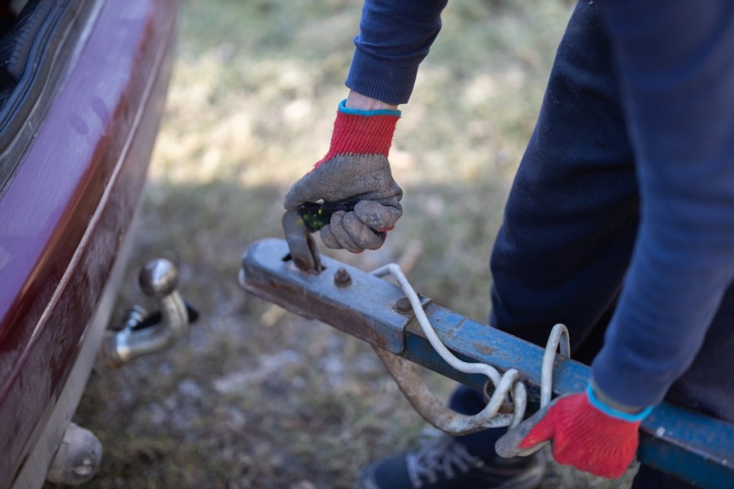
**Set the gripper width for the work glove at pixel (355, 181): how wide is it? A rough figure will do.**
123 millimetres

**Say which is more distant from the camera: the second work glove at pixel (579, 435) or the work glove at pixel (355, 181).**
The work glove

